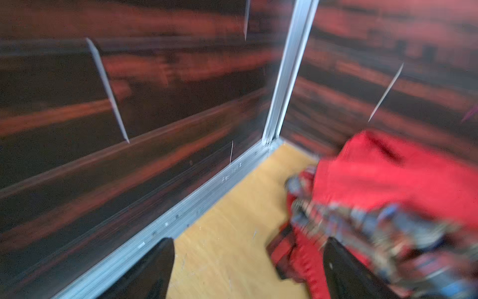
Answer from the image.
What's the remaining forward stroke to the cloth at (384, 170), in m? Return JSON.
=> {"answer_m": 0.197}
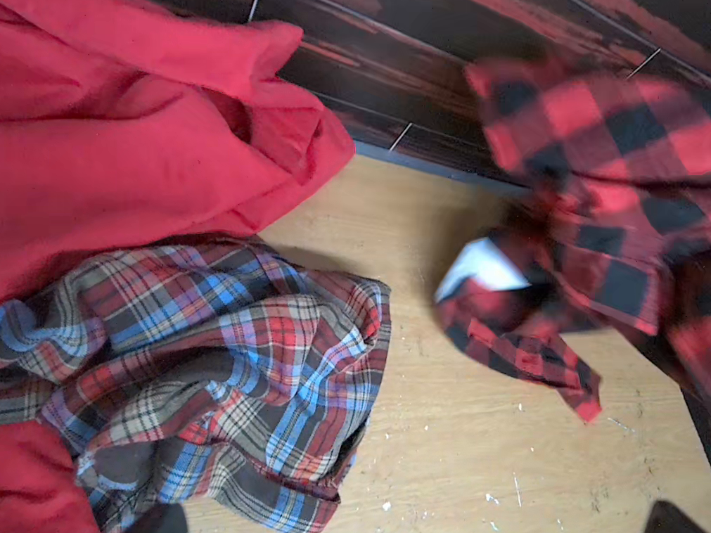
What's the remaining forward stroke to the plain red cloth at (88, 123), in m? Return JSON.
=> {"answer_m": 0.273}
